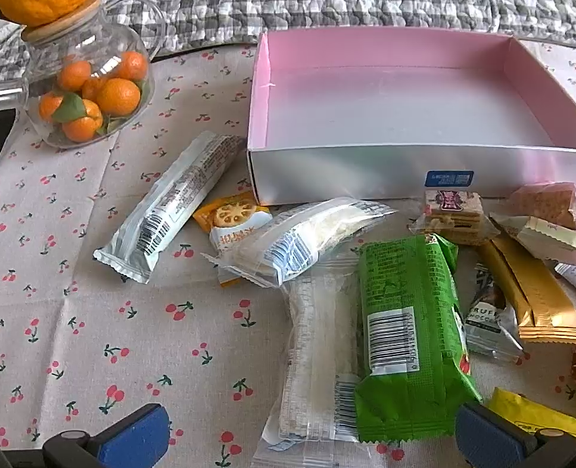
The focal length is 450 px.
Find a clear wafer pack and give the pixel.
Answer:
(316,370)

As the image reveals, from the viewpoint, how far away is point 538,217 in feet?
0.685

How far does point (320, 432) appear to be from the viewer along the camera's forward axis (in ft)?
0.595

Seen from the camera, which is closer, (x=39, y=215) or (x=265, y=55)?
(x=39, y=215)

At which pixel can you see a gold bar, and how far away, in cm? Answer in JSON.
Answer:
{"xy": [536, 292], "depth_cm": 19.1}

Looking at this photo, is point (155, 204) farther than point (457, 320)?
Yes

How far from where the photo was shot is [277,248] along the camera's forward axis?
9.03 inches

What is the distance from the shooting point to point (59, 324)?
0.261m

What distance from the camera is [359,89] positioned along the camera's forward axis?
1.266 ft

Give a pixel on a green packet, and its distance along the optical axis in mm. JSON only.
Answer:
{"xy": [405, 334], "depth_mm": 180}

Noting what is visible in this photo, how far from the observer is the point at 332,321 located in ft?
0.701

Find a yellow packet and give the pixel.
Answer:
[548, 423]

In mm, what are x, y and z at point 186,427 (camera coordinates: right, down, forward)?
(-54, 97, 208)

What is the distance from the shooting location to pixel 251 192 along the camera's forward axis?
30.9cm

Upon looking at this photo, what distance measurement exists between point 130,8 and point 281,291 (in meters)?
0.411

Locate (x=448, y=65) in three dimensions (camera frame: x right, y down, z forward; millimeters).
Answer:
(157, -175, 404)

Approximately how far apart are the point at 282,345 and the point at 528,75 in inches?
13.08

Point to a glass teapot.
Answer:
(90,78)

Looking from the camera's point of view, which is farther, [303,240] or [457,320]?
[303,240]

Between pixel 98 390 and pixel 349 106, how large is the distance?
0.291 m

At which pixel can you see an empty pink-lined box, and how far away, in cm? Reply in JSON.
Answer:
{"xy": [429, 170], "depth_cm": 26.6}

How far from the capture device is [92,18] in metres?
0.348

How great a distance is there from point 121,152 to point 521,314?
0.339 meters
